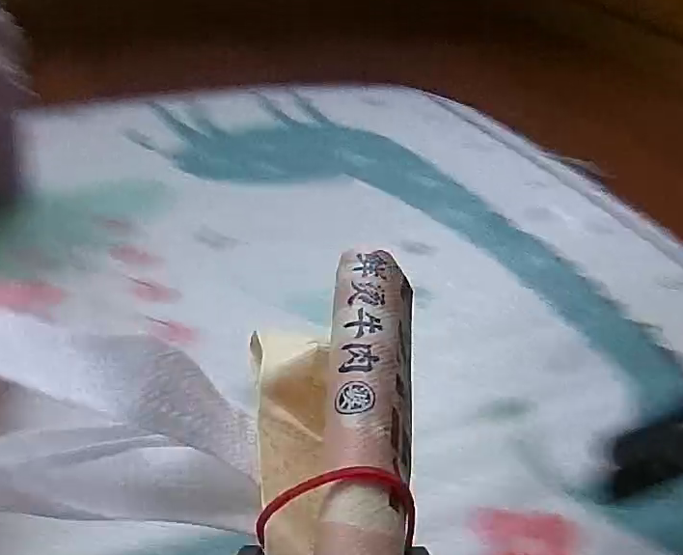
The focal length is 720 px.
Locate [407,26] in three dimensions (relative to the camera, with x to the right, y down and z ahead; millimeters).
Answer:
(132, -511, 1400)

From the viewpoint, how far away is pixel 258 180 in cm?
67.5

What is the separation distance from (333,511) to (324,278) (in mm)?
398

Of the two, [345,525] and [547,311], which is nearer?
[345,525]

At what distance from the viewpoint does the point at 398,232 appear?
61.0 centimetres

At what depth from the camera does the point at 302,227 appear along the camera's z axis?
60.3 cm

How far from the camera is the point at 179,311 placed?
0.483 meters

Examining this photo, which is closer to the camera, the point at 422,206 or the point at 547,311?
the point at 547,311

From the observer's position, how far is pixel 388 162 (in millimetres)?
747

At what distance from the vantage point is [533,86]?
1.108 meters

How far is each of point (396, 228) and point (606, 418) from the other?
0.259 meters

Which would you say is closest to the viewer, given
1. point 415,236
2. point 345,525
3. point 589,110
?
point 345,525

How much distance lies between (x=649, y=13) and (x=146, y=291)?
1.322 m

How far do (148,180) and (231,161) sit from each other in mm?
89

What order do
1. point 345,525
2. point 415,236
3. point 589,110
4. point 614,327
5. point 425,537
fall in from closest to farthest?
point 345,525 → point 425,537 → point 614,327 → point 415,236 → point 589,110

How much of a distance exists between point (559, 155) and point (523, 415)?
495 millimetres

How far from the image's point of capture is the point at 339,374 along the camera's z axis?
169 mm

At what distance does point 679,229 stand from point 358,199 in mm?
343

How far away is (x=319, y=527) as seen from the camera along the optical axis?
141 millimetres

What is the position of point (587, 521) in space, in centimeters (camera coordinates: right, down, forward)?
(13.3, 12.7, 35.4)

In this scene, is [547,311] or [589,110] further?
[589,110]

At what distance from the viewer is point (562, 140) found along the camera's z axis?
0.891 meters

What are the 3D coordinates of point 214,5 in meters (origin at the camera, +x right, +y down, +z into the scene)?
(-0.261, -0.580, 1.437)
